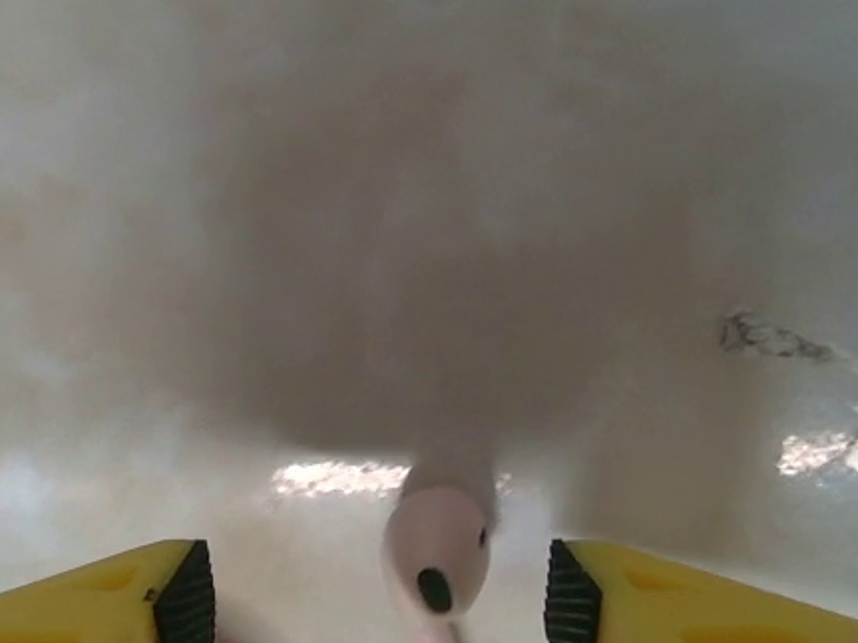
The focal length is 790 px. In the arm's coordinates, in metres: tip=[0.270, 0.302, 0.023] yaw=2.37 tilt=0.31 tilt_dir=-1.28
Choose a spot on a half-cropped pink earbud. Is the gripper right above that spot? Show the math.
Half-cropped pink earbud: pixel (436, 552)
Where the gripper would land: (391, 555)
Offset right in the picture ≈ 0.006 m
Offset up in the picture ≈ 0.003 m
Picture right, in the arm's axes = (cos(yaw), sin(yaw)) = (cos(2.37), sin(2.37)) = (-0.717, 0.697)
Picture up, in the arm's axes = (-sin(yaw), cos(yaw)) = (-0.697, -0.717)
Move = offset right × picture right + offset up × picture up = 0.006 × (-0.717, 0.697) + 0.003 × (-0.697, -0.717) = (-0.006, 0.002) m
Goal = tip + move = (0.270, 0.302) + (-0.006, 0.002) = (0.264, 0.304) m
Length of the move = √((-0.006)² + 0.002²) = 0.006 m
Lined up (within 0.02 m)? 0.006 < 0.02, so yes
